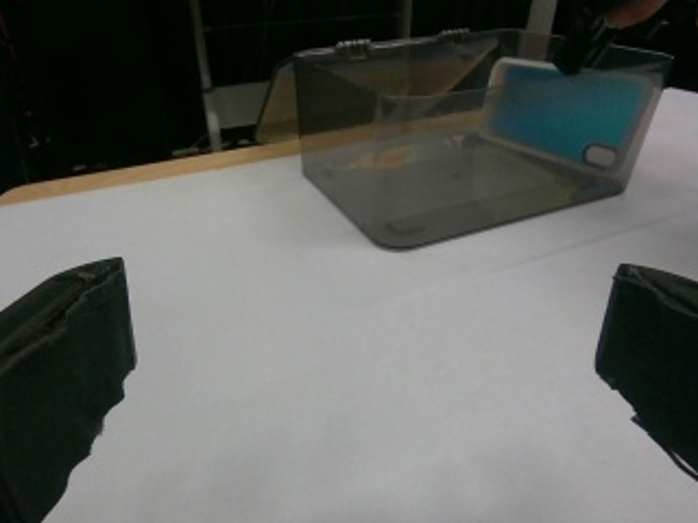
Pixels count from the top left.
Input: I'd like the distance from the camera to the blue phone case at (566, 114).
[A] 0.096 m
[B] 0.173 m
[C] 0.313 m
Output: [C]
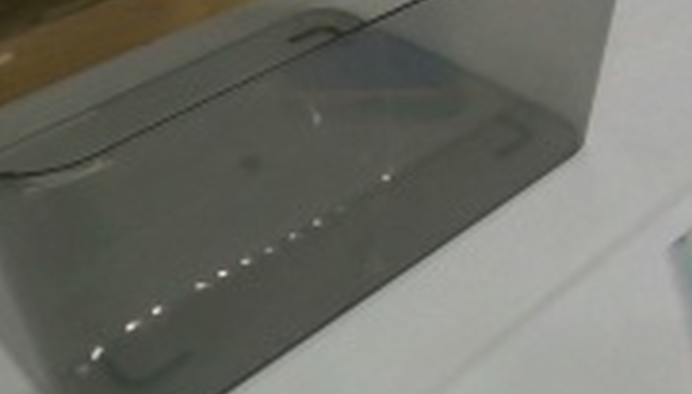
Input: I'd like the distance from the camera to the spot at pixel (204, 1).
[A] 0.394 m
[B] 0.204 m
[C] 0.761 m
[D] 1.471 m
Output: [A]
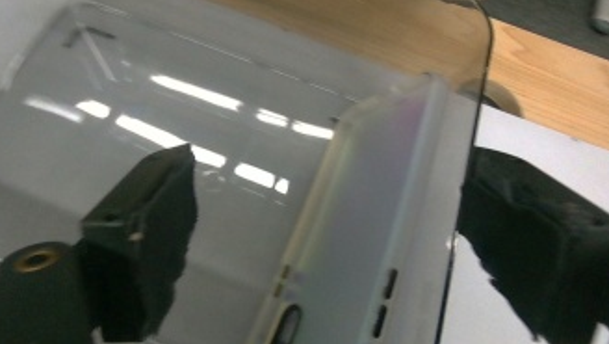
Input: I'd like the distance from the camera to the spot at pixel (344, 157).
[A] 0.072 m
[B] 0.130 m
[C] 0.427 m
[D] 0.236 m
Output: [D]
